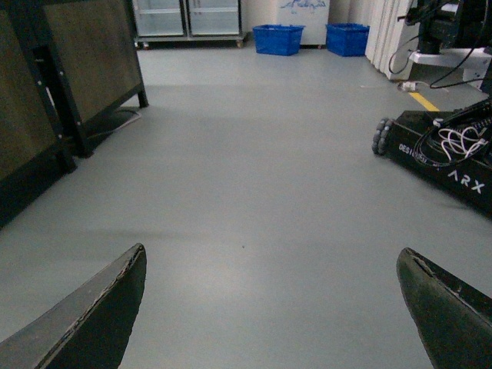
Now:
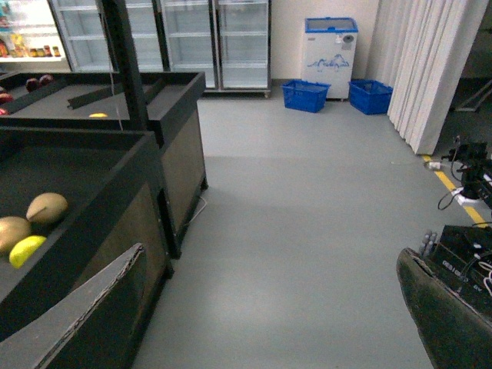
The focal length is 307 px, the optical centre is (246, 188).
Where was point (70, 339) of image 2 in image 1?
on the gripper
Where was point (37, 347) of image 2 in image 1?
on the gripper
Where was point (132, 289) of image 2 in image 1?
on the gripper
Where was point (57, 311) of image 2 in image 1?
on the gripper
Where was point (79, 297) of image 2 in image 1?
on the gripper
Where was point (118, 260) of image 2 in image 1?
on the gripper
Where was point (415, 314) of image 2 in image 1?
on the gripper
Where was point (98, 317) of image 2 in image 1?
on the gripper
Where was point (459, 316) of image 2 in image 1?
on the gripper
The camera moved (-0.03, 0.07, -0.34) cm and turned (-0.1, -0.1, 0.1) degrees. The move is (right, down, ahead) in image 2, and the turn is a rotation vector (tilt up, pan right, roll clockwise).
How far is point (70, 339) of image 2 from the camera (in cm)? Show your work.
Same point in image 1: it moves with the camera, so can't triangulate
Depth by eye: about 6.4 cm
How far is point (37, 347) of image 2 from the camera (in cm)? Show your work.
Same point in image 1: it moves with the camera, so can't triangulate
Depth by eye: about 5.9 cm
